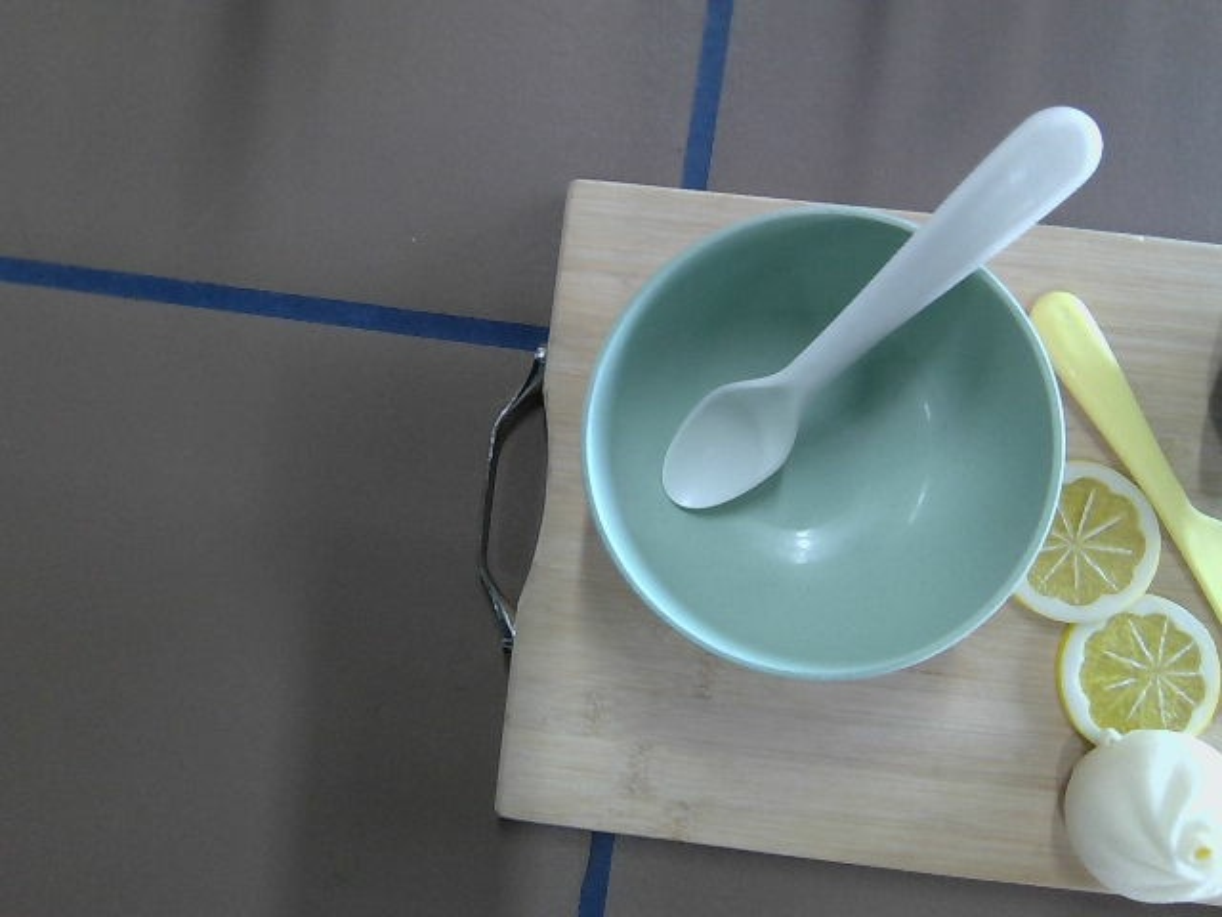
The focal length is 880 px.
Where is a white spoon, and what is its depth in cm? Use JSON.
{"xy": [869, 287], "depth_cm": 25.4}
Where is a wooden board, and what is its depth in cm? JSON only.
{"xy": [631, 734], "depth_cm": 32.5}
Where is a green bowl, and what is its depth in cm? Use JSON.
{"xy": [821, 518], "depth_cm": 30.3}
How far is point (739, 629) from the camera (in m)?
0.267
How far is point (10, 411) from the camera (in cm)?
35.1
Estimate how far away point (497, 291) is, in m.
0.345
